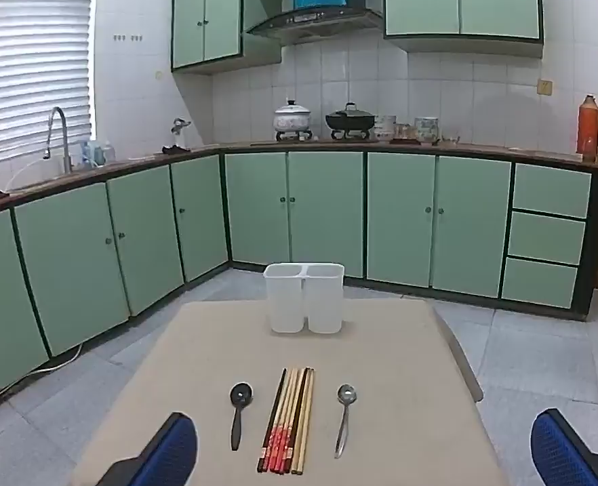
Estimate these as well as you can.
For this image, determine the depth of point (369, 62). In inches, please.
96.5in.
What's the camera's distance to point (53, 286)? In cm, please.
159.5cm.
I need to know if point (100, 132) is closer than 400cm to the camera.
Yes.
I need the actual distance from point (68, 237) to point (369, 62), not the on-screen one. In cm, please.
198.3cm.
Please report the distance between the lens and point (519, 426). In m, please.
1.100m.
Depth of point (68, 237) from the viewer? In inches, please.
64.7in.
